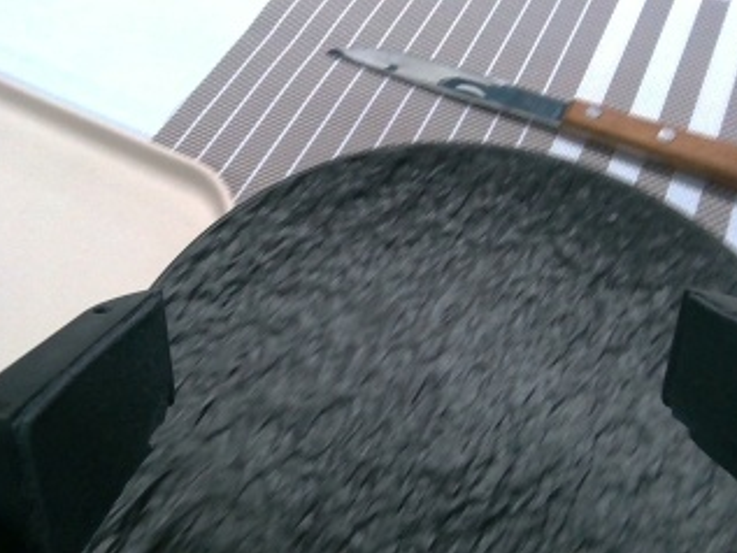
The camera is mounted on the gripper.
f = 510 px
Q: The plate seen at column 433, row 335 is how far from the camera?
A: 15.9 cm
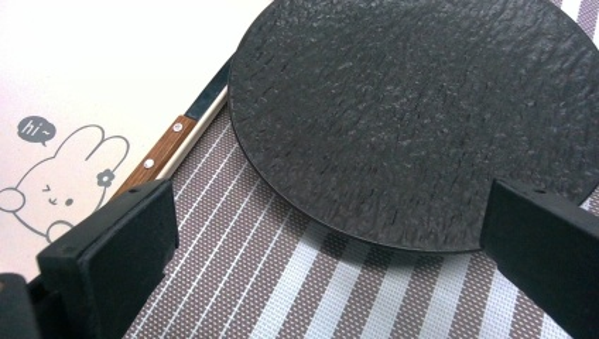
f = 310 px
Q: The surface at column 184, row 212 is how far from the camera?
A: 17.5 cm
